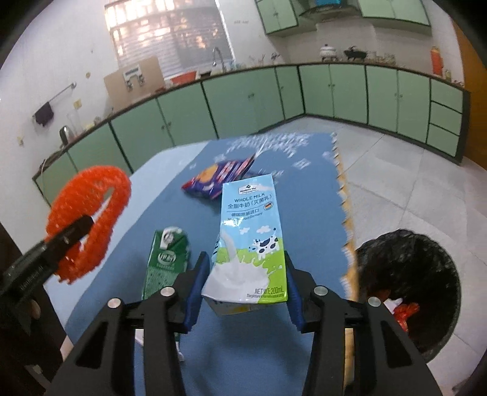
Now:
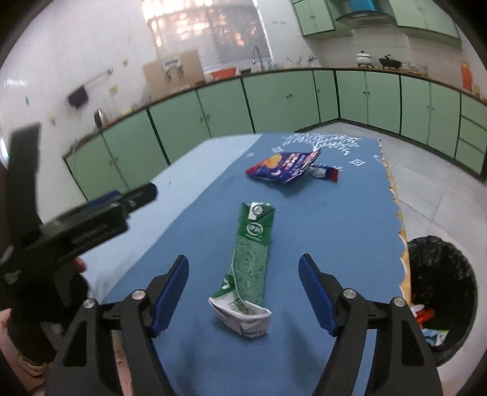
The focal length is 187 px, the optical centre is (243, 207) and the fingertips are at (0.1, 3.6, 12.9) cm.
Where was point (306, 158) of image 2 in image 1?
[239, 168]
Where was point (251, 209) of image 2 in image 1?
[162, 237]
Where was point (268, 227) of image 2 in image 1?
[181, 254]
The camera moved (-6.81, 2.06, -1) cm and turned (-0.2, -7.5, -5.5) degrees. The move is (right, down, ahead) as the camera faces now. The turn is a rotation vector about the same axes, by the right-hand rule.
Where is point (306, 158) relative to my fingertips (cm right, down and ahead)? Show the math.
In image 1: (239, 168)
Lens distortion: too large to triangulate
Estimated depth: about 29.5 cm
Right of the camera: about 10.5 cm
Down from the camera: about -8.2 cm
From the fingertips = (right, down, depth) - fingertips = (10.5, -8.2, 29.5) - (0.1, 3.6, 12.9) = (10.4, -11.8, 16.6) cm
Between the fingers? no
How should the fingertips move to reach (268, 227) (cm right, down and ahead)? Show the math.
In image 1: (181, 254)
Lens distortion: small
Without the rotation = (181, 254) rotated by (0.2, 7.5, 5.5) degrees = (203, 247)
Disparity in x = 203 - 268 = -65 px
Pixels from centre = 203 - 243 = -40 px
Depth = (focal length * move right - pixels from centre * move ahead) / disparity = (187 * (-6.81) - (-40) * (-1)) / (-65) = (-1273.47 - 40) / (-65) = -1313.47 / (-65) = 20.2 cm
Right of the camera = (x - centre x) * depth / focal length = (268 - 243) * 20.2 / 187 = 2.7 cm
Down from the camera = (y - centre y) * depth / focal length = (227 - 207) * 20.2 / 187 = 2.2 cm
From the fingertips = (right, down, depth) - fingertips = (2.7, 2.2, 20.2) - (0.1, 3.6, 12.9) = (2.6, -1.4, 7.3) cm
Between the fingers? no
